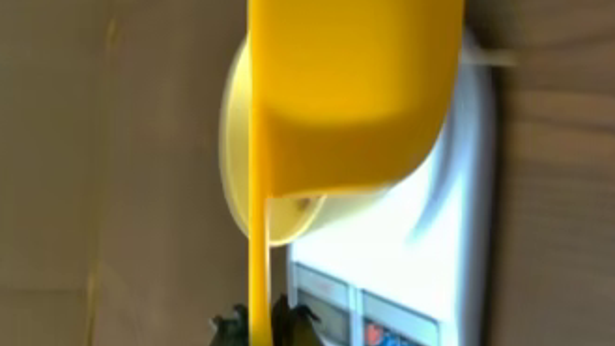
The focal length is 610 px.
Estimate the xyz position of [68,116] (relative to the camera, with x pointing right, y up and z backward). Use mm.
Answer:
(-411, 96, -1002)

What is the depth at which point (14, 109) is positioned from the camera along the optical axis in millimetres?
957

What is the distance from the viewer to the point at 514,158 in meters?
0.286

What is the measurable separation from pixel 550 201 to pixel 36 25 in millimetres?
927

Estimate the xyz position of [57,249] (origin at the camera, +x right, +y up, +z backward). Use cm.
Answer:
(-43.0, -13.2, -101.0)

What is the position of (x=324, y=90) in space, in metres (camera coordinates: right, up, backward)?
(0.002, 0.013, -0.094)

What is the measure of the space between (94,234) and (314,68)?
3.356 feet

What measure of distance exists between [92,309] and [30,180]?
0.245 metres

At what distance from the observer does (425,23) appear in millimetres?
99

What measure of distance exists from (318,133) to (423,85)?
0.063 ft

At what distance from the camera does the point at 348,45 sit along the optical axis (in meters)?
0.095

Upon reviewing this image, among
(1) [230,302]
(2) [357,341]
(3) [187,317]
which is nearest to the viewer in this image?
(2) [357,341]

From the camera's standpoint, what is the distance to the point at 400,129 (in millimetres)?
100

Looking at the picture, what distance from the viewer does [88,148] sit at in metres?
1.022

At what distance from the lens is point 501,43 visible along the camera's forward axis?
0.965 feet

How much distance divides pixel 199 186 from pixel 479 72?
1.279 ft

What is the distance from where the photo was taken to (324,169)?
0.318ft

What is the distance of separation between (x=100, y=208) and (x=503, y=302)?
862 millimetres

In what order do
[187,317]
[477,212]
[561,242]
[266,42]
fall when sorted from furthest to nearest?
[187,317], [477,212], [561,242], [266,42]

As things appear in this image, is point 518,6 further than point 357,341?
No

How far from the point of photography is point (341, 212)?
0.948ft

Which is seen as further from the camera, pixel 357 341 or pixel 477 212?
pixel 357 341

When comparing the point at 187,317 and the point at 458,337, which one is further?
the point at 187,317
